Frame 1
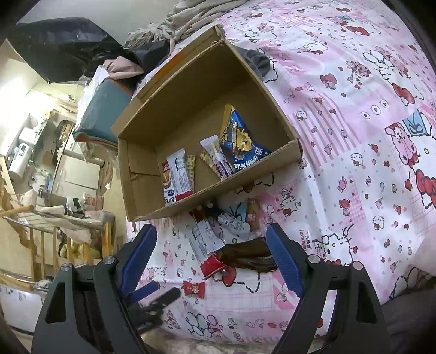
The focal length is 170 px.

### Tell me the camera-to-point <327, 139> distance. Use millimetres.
180 millimetres

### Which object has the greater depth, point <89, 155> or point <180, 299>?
point <89, 155>

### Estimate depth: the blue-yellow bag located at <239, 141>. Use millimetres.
229 millimetres

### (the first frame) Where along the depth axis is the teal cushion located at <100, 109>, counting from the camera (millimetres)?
582 millimetres

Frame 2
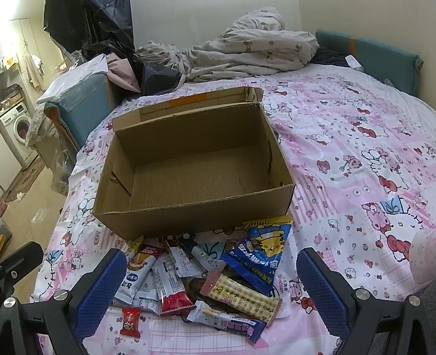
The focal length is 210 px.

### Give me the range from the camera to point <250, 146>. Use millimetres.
436 millimetres

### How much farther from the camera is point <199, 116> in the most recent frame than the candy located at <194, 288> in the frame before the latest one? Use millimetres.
124 millimetres

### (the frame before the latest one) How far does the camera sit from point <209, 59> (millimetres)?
203 millimetres

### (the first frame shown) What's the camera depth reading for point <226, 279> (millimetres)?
224 millimetres

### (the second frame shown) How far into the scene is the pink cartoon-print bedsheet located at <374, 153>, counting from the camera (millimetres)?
385 millimetres

